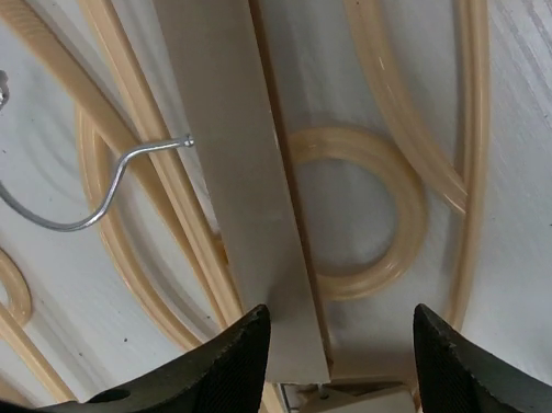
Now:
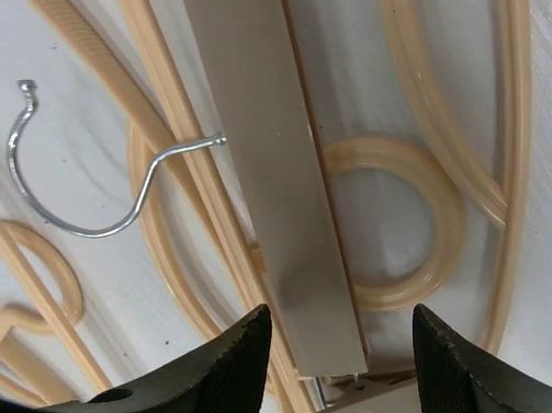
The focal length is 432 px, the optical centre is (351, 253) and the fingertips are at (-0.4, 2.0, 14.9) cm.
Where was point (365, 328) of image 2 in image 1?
[328, 318]
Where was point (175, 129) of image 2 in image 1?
[137, 128]
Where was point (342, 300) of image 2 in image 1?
[304, 294]
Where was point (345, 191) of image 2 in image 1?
[309, 180]
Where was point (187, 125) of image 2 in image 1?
[151, 123]
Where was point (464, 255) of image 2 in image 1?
[427, 243]
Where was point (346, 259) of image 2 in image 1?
[309, 249]
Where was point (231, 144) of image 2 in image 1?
[198, 145]
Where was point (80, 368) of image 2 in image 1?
[31, 370]
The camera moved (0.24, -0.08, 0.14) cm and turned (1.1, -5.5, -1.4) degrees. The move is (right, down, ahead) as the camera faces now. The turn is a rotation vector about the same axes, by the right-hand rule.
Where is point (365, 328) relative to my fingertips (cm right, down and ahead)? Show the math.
Match in image 1: (328, 318)
Lens distortion: small
Corrected for the turn = (328, 318) rotated by (-1.1, 5.5, 1.4) degrees = (368, 326)
Shift in x = 368 − 365 = 3 px, too small to triangulate
Estimated depth ≈ 17.6 cm
Right of the camera = (x − centre x) × depth ÷ focal length = (365 − 351) × 17.6 ÷ 432 = 0.6 cm
Down from the camera = (y − centre y) × depth ÷ focal length = (328 − 253) × 17.6 ÷ 432 = 3.1 cm
From the fingertips = (right, down, depth) − fingertips = (0.6, 3.1, 17.6) − (-0.4, 2.0, 14.9) = (1.0, 1.1, 2.7) cm
Is that point where the fingertips would close? no
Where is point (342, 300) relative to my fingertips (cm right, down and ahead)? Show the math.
Match in image 1: (304, 294)
Lens distortion: small
Corrected for the turn = (304, 294) rotated by (-1.1, 5.5, 1.4) degrees = (345, 301)
Shift in x = 345 − 342 = 3 px, too small to triangulate
Estimated depth ≈ 15.0 cm
Right of the camera = (x − centre x) × depth ÷ focal length = (342 − 351) × 15.0 ÷ 432 = -0.3 cm
Down from the camera = (y − centre y) × depth ÷ focal length = (300 − 253) × 15.0 ÷ 432 = 1.6 cm
From the fingertips = (right, down, depth) − fingertips = (-0.3, 1.6, 15.0) − (-0.4, 2.0, 14.9) = (0.1, -0.4, 0.1) cm
Is that point where the fingertips would close? yes
